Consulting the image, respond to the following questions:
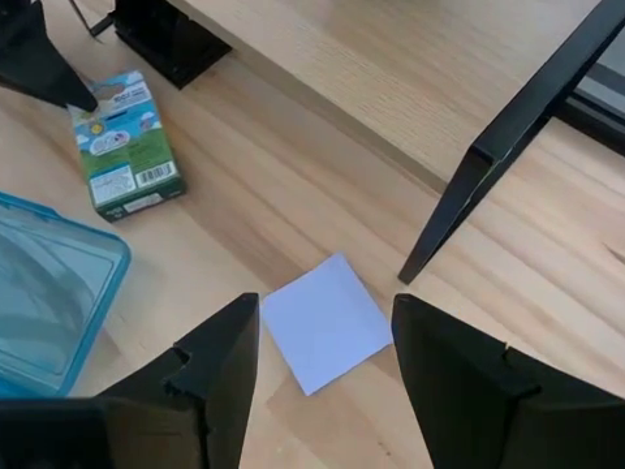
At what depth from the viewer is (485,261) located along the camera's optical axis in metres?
0.333

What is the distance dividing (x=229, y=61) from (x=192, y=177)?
13.2 centimetres

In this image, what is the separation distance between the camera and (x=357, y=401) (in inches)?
11.66

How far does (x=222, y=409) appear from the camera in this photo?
68 millimetres

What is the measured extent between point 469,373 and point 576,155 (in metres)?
0.366

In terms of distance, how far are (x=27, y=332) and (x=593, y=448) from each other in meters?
0.373

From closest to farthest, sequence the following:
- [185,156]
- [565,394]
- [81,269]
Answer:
[565,394] → [81,269] → [185,156]

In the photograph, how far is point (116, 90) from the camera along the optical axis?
1.205 ft

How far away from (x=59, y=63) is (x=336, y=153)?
23.1 centimetres

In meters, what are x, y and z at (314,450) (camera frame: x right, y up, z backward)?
(0.001, -0.146, -0.285)

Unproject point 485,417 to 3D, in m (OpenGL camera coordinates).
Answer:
(0.027, -0.029, -0.067)

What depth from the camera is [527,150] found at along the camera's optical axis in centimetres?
36.9

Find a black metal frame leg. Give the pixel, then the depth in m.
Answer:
(503, 143), 0.171 m

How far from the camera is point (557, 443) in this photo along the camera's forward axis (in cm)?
5.2

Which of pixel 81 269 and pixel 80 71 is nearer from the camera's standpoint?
pixel 81 269

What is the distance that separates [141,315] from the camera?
320 mm

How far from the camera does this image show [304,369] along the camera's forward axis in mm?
301

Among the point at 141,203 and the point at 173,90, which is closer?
the point at 141,203
